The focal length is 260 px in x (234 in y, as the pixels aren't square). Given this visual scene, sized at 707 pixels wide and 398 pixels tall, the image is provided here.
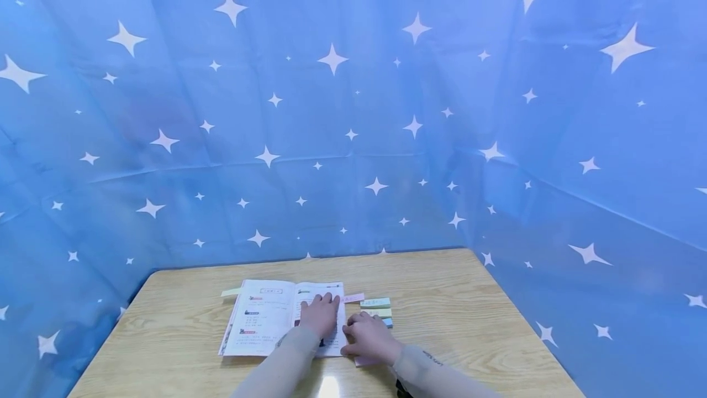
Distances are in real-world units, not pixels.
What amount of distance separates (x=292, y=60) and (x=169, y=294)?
722 mm

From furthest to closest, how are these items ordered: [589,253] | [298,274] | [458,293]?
[298,274] > [458,293] > [589,253]

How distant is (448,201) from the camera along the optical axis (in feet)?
2.53

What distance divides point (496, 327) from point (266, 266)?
64.7 cm

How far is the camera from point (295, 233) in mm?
781

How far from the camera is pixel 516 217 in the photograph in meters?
0.60

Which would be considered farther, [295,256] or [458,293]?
[295,256]

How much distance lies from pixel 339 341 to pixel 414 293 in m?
0.24

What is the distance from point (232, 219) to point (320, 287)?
1.069 ft

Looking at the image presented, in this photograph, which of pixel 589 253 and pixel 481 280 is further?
pixel 481 280

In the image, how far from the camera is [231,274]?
2.496ft

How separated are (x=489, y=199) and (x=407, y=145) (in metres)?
0.25

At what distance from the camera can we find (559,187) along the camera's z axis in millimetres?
471

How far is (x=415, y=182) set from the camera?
732 millimetres

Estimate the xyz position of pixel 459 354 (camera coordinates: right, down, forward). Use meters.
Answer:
(0.250, 0.379, 0.574)

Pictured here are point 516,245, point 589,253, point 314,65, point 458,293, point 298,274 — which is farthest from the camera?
point 298,274

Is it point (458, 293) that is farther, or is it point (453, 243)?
point (453, 243)

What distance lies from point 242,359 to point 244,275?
252 mm

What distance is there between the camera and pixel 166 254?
74.9 centimetres

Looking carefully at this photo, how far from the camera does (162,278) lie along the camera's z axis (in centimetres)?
74.7

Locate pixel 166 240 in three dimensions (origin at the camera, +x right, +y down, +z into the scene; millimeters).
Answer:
(-505, 129, 734)

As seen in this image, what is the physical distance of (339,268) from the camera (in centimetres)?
80.2

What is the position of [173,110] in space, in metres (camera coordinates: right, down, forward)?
(-0.390, -0.221, 0.590)
